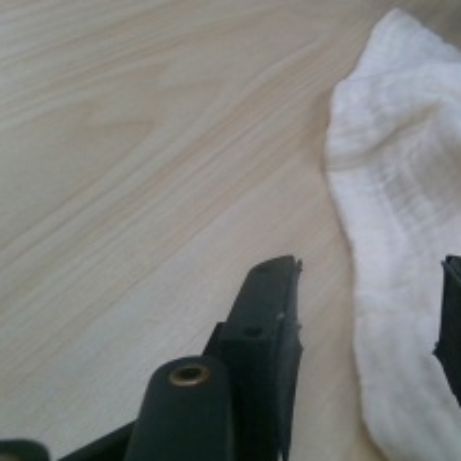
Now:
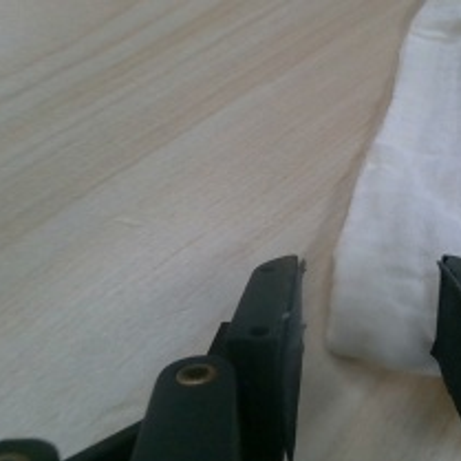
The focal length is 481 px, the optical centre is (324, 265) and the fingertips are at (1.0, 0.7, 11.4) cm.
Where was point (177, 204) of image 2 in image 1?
[189, 299]
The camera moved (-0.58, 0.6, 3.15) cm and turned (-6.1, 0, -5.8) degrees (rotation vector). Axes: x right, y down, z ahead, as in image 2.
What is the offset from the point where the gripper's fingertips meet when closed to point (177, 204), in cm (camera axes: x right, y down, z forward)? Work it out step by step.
In image 1: (189, 299)
Lens distortion: small
Without the rotation = (189, 299) rotated by (6.1, 0, 5.8) degrees = (189, 234)
Parallax in y = 234 - 204 = 30 px
Pixels from centre = 234 - 265 = -31 px
Depth = (focal length * move down - pixels from centre * move ahead) / parallax = (481 * 0.6 - (-31) * 3.15) / 30 = (288.6 - (-97.65)) / 30 = 386.25 / 30 = 12.9 cm
Right of the camera = (x - centre x) * depth / focal length = (177 - 324) * 12.9 / 481 = -3.9 cm
Down from the camera = (y - centre y) * depth / focal length = (204 - 265) * 12.9 / 481 = -1.6 cm
From the fingertips = (right, down, depth) - fingertips = (-3.9, -1.6, 12.9) - (1.0, 0.7, 11.4) = (-4.9, -2.3, 1.5) cm
Is that point where the fingertips would close? no
